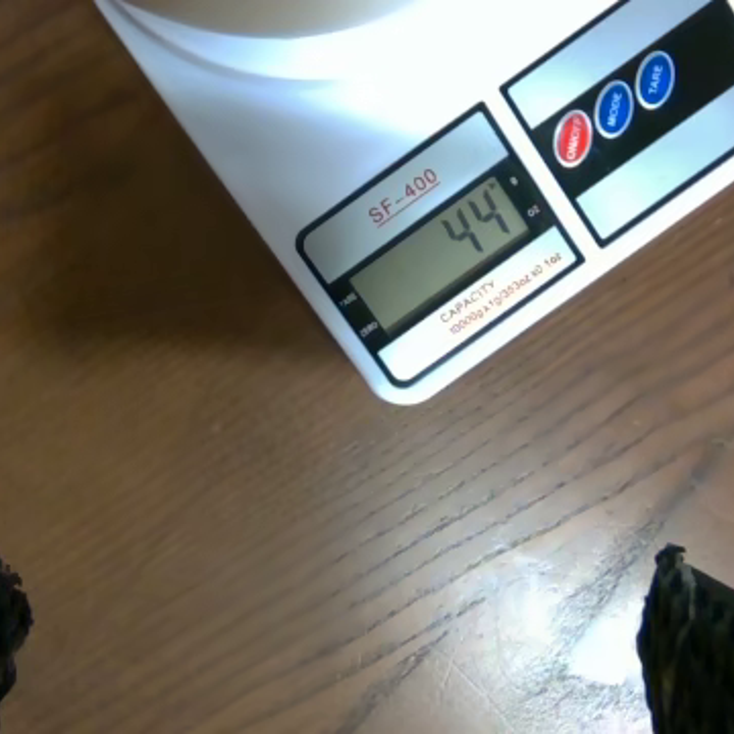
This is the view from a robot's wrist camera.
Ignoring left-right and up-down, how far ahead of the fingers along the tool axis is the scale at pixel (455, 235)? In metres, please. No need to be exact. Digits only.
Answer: 0.12
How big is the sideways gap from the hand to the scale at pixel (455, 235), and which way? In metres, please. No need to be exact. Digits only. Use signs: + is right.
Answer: 0.04
